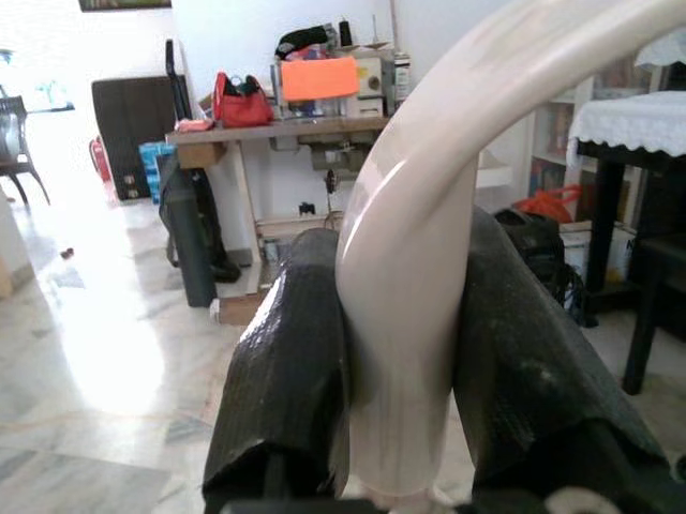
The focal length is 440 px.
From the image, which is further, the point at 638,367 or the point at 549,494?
the point at 638,367

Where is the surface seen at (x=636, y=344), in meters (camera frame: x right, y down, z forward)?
(0.738, 0.240, 1.088)

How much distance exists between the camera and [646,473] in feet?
0.224

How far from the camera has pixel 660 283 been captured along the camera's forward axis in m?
1.003

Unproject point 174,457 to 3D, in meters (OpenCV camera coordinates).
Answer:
(-0.404, 0.500, 1.034)

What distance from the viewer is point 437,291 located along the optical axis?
0.210 ft

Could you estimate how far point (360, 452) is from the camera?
87mm

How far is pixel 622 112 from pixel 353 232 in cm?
135.2

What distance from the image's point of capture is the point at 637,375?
3.607 feet

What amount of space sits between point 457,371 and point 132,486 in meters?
1.147

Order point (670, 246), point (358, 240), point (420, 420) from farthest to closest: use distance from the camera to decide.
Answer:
point (670, 246), point (420, 420), point (358, 240)

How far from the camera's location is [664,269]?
978 mm

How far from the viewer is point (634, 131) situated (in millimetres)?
1112

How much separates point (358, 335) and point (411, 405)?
19 mm

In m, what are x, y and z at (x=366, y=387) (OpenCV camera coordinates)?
(0.004, 0.024, 0.075)

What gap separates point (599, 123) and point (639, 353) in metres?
0.629

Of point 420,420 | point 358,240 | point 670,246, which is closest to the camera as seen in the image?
point 358,240

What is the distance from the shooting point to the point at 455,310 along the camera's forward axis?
68mm

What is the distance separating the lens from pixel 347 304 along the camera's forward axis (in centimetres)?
6.6

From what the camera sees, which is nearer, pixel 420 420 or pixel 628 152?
pixel 420 420

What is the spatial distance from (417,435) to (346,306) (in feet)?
0.115

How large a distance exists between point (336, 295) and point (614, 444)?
0.051 meters

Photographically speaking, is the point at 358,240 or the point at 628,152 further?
the point at 628,152
